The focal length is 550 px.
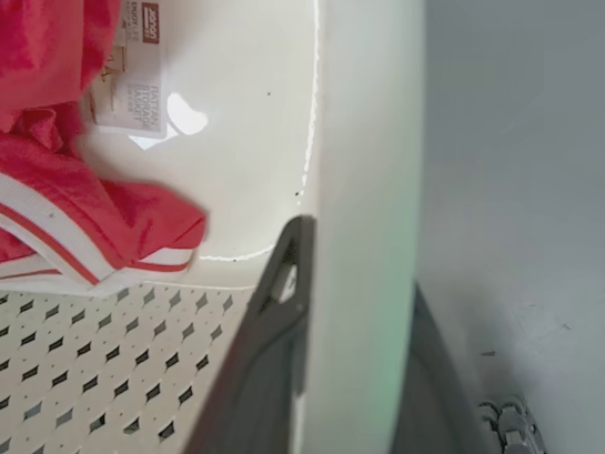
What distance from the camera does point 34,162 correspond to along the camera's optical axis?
0.225 meters

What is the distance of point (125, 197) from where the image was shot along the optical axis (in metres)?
0.253

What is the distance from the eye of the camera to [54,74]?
20.1cm

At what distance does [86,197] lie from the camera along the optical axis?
0.231 metres

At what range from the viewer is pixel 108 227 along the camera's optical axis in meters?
0.238

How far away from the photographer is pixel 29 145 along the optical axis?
0.736 feet

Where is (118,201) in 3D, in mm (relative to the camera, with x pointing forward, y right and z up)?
(252, -84, 12)

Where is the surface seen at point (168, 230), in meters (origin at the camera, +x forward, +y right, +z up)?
(0.257, -0.062, -0.001)

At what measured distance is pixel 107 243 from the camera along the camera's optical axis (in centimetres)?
23.9

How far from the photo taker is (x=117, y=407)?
0.211 m

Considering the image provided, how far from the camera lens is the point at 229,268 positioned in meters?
0.267
